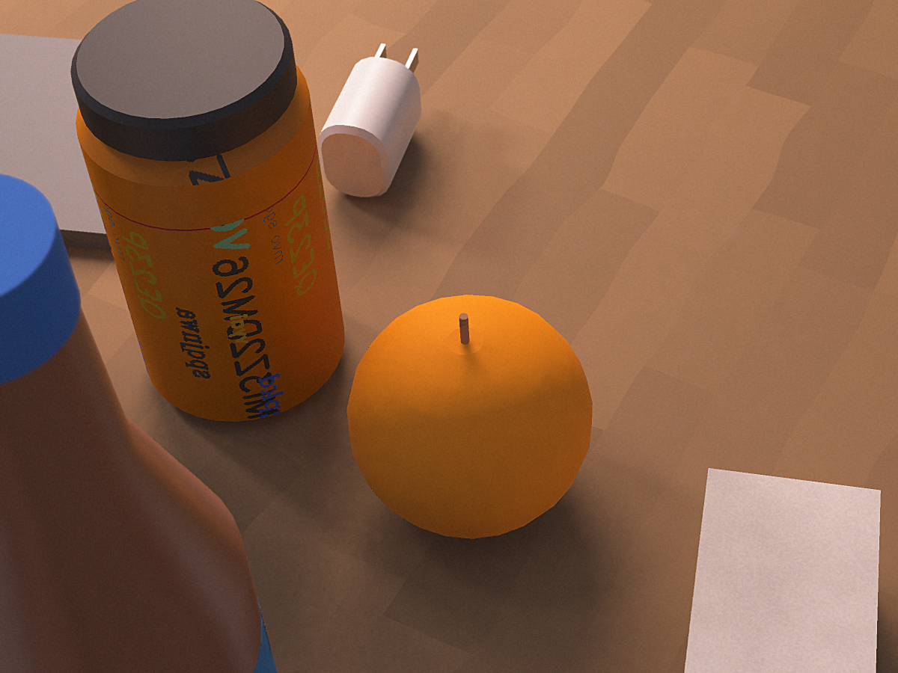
Operator: Please determine whether the plug near x=370, y=126 is closer to the camera than the jar near x=212, y=202. Answer in JSON.
Robot: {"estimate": false}
Operator: Please determine whether the point at x=150, y=156 is closer to the camera than the point at x=325, y=177. Answer in JSON.
Robot: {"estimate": true}
Operator: Please determine whether the point at x=357, y=92 is closer to the camera than the point at x=564, y=478. Answer in JSON.
Robot: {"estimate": false}
Operator: Please determine whether the point at x=48, y=409 is closer to the camera than the point at x=649, y=274. Answer in JSON.
Robot: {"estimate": true}
